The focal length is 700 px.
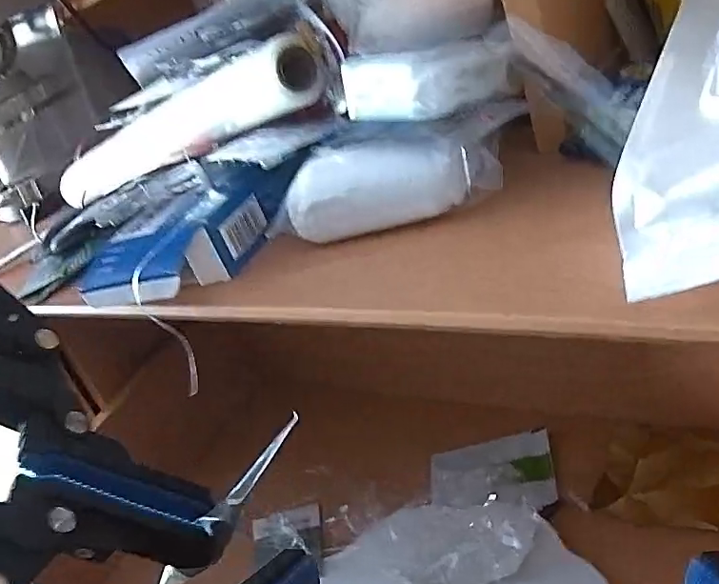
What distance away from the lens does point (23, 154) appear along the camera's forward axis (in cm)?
62.4

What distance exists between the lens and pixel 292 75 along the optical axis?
12.67 inches

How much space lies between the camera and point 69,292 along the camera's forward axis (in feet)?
1.250

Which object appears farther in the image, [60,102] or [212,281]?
[60,102]

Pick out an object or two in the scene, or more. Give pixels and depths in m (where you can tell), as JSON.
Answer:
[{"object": "clear plastic bag", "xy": [460, 545]}, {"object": "open wooden drawer", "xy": [374, 431], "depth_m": 0.499}]

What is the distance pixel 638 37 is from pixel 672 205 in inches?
8.72

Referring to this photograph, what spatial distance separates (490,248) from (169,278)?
128mm

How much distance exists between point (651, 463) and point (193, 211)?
0.931 ft

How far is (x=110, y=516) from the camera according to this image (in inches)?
7.04

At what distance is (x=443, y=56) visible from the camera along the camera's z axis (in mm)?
272

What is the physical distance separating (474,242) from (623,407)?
214 mm

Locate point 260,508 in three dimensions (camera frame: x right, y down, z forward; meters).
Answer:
(-0.071, 0.145, 0.470)

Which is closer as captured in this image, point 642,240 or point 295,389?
point 642,240

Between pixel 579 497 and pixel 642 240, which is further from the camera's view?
pixel 579 497

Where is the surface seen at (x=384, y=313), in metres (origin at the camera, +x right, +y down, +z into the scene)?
(0.009, 0.007, 0.245)

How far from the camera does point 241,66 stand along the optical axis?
12.94 inches

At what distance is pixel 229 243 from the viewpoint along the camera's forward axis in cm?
30.7

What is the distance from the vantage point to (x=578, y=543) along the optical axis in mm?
356
